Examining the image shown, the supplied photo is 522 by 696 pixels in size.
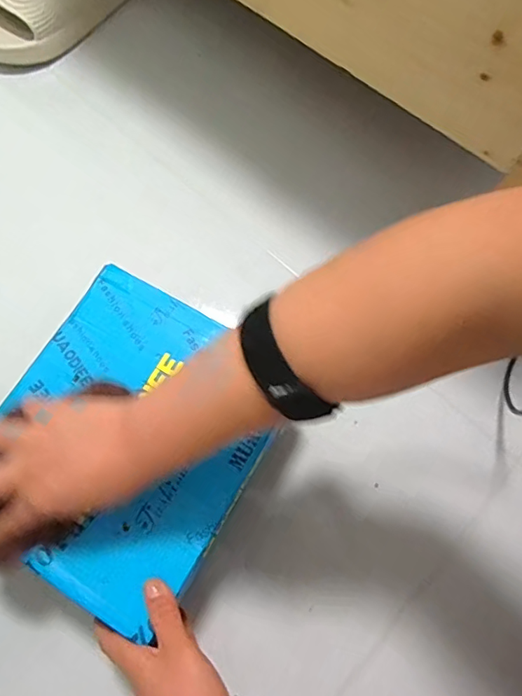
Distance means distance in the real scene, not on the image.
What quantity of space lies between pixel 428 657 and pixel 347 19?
22.68 inches

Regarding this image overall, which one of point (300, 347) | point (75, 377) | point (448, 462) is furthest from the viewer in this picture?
point (448, 462)

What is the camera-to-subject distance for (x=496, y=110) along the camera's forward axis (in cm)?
43.4

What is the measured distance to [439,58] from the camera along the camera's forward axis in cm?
43.7

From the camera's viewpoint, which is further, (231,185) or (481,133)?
(231,185)

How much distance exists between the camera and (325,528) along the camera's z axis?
488 mm

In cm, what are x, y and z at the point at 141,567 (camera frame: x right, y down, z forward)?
(-8.9, 16.3, 37.5)

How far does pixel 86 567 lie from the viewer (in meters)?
0.374

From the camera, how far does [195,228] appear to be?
0.613 meters

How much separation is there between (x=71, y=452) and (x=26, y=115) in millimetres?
534

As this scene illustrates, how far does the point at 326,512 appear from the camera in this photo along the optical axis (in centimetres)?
49.2

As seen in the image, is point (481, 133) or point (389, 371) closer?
point (389, 371)

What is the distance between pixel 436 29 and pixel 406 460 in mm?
379

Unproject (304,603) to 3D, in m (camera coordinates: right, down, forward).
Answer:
(0.039, 0.234, 0.473)

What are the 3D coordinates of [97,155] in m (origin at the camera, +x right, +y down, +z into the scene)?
(-0.211, -0.247, 0.641)

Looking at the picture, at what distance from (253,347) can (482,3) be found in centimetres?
32.0

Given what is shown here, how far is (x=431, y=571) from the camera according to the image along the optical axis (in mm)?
489

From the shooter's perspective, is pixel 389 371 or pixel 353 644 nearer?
pixel 389 371

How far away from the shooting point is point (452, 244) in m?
0.221

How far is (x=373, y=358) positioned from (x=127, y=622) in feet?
0.878

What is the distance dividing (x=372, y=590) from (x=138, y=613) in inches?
8.89

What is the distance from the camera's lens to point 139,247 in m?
0.617

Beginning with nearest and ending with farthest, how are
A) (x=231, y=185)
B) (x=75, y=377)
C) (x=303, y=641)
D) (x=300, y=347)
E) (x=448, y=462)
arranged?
(x=300, y=347) < (x=75, y=377) < (x=303, y=641) < (x=448, y=462) < (x=231, y=185)
